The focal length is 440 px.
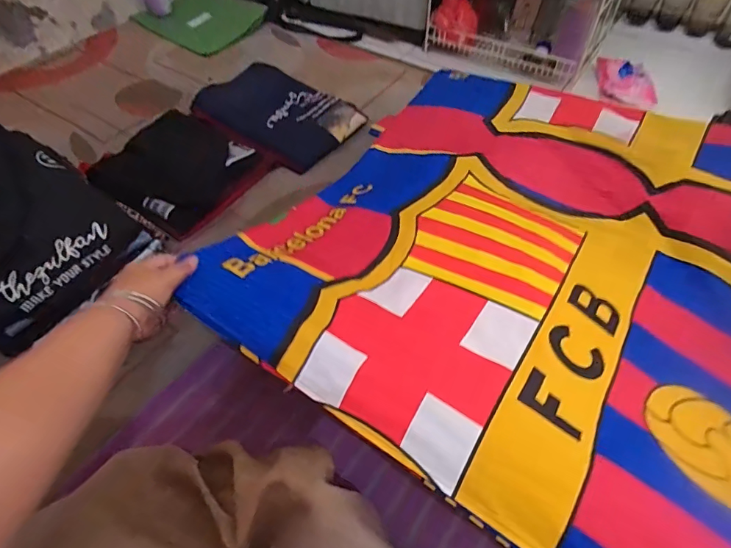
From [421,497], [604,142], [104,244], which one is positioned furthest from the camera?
[604,142]

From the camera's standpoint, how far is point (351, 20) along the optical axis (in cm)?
120.0

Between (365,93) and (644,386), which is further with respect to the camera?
(365,93)

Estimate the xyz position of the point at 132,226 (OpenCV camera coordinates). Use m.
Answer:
(-0.324, -0.066, 0.611)

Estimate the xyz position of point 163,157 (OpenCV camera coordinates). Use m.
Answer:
(-0.397, -0.229, 0.867)

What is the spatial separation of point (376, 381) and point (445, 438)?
8.2 cm

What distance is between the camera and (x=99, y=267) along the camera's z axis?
59.5cm

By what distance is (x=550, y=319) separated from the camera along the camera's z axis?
47.3 cm

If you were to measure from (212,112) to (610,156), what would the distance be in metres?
0.74

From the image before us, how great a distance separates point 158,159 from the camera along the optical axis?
0.86m

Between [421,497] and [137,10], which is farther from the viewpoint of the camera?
[137,10]

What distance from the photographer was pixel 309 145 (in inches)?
35.08

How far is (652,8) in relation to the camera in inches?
45.03

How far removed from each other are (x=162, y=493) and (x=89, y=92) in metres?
0.96

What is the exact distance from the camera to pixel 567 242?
577 mm

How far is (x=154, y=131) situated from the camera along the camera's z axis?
0.86 metres

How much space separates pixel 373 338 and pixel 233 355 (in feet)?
0.80

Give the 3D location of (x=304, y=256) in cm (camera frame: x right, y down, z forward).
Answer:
(-8.2, -2.4, 59.1)

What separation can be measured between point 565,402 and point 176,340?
523mm

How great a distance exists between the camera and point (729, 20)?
1.06 metres

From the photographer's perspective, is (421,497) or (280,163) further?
(280,163)

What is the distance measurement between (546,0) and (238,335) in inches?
40.59

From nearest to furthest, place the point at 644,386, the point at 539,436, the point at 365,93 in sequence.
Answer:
the point at 539,436 → the point at 644,386 → the point at 365,93
